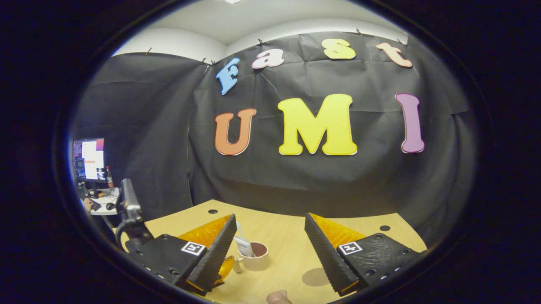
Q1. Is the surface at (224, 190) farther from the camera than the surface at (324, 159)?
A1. yes

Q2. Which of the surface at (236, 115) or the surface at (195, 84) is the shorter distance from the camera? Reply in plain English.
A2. Out of the surface at (236, 115) and the surface at (195, 84), closest to the camera is the surface at (236, 115).

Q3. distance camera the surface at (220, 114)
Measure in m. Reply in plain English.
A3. The surface at (220, 114) sits 0.885 meters from the camera.

